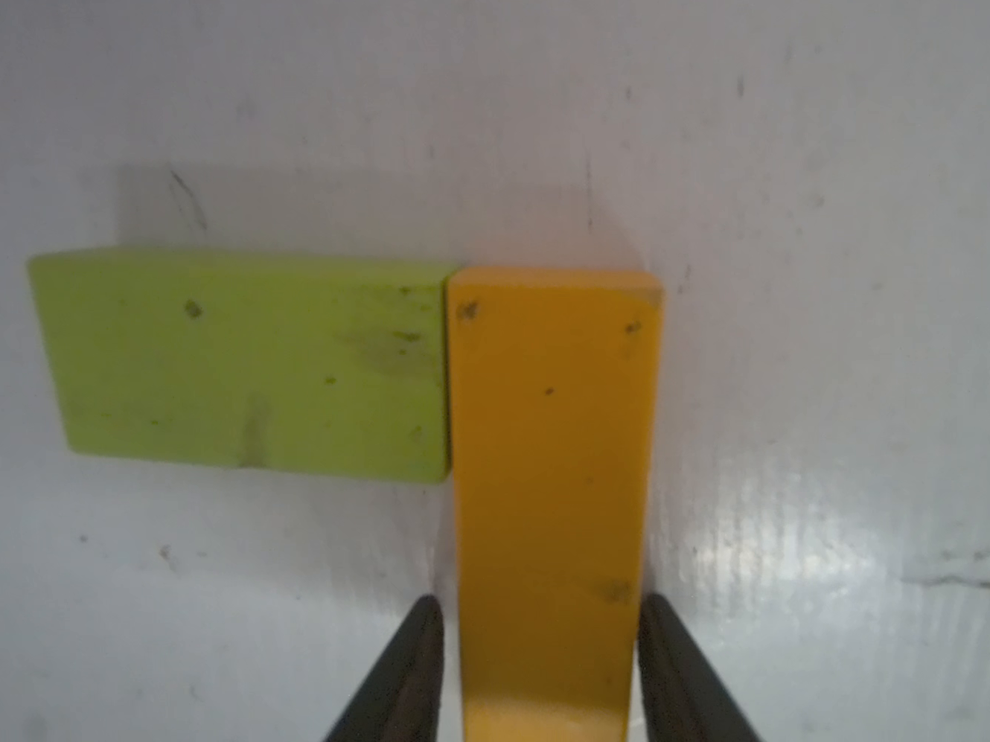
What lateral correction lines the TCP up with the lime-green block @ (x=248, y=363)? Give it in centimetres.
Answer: left by 3.7
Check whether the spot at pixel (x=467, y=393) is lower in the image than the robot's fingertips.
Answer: no
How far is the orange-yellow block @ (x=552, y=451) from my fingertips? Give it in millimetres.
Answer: 44
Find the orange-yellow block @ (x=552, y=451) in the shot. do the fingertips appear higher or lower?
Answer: lower
